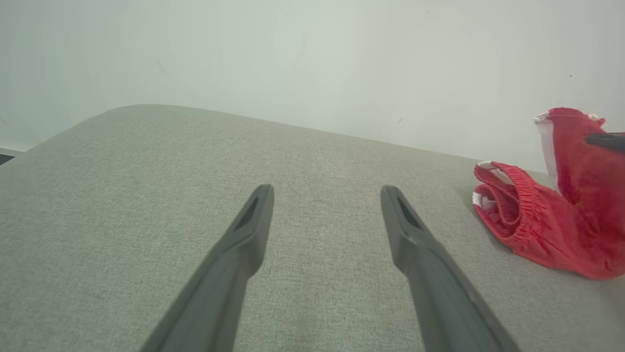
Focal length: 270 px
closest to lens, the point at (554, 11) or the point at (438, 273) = point at (438, 273)
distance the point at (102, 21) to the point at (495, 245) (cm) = 83.8
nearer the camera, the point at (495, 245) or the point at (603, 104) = point at (495, 245)
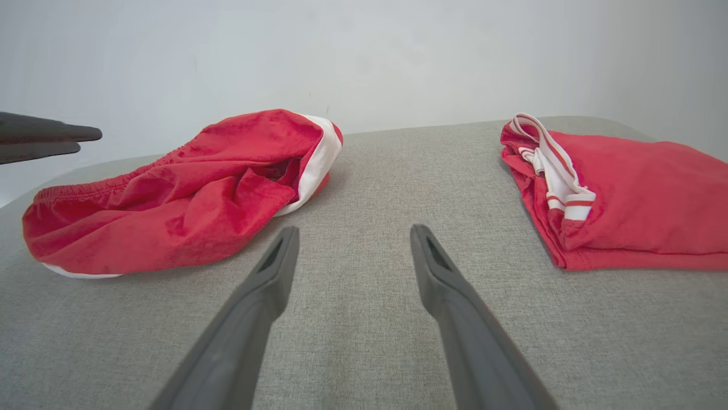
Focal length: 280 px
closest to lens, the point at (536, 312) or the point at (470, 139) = point at (536, 312)
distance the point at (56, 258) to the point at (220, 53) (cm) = 52.4
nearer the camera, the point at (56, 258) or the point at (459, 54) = point at (56, 258)
